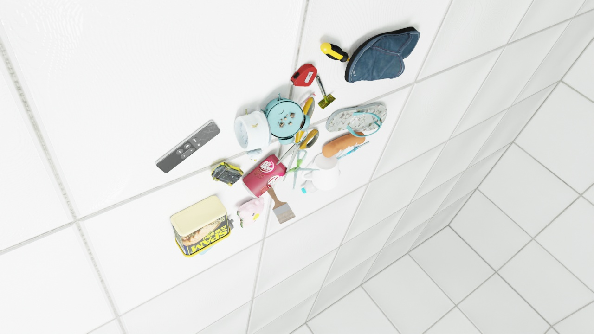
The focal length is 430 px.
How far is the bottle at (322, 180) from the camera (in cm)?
133.7
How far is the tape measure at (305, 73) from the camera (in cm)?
93.7
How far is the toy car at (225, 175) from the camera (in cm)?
101.0
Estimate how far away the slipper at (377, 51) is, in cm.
103.2
